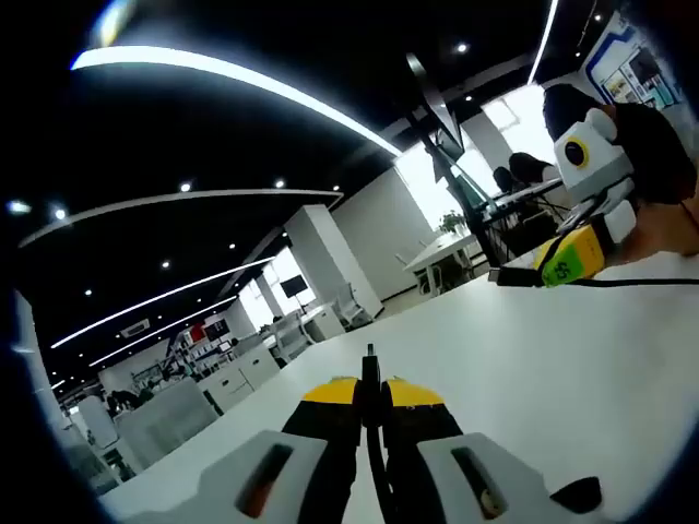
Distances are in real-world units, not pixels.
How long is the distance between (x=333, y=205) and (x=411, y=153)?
2233mm

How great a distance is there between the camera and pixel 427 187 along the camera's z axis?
4437mm

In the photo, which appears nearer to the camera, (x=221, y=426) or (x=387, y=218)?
(x=221, y=426)

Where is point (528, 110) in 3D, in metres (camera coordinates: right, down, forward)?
(3.129, -3.061, 2.846)

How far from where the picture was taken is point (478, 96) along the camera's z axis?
3.12 metres

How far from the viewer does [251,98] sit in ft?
5.36

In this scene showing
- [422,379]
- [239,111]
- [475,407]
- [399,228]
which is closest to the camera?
[475,407]

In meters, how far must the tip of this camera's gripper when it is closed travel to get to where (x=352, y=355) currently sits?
0.52

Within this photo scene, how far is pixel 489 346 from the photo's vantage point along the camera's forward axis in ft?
0.94

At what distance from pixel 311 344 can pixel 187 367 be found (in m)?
3.55

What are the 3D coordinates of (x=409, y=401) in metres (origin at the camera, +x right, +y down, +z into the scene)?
(0.017, 0.053, 0.079)

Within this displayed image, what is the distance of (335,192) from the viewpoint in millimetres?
4659

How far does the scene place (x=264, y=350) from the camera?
2.01 meters

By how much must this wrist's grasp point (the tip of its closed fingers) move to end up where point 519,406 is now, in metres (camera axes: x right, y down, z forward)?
(0.149, 0.083, 0.031)

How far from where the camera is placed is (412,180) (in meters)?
4.54

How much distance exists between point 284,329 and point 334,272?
2006mm

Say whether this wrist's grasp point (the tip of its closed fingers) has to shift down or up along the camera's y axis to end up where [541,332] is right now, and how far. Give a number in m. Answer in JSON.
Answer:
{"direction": "down", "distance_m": 0.034}

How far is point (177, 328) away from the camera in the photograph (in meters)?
4.30

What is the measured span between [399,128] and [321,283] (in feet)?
10.62

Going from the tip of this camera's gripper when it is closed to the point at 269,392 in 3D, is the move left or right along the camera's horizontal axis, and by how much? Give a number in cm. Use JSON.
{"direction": "left", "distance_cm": 30.8}

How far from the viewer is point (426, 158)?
4.28 m

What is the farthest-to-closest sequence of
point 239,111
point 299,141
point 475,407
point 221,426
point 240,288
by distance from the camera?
point 240,288 > point 299,141 > point 239,111 > point 221,426 > point 475,407

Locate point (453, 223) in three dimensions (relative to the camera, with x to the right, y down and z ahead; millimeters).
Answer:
(1082, -560, 2708)

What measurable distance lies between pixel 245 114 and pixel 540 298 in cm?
274.0

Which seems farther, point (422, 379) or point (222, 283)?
point (222, 283)

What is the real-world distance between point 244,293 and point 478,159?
6710 millimetres
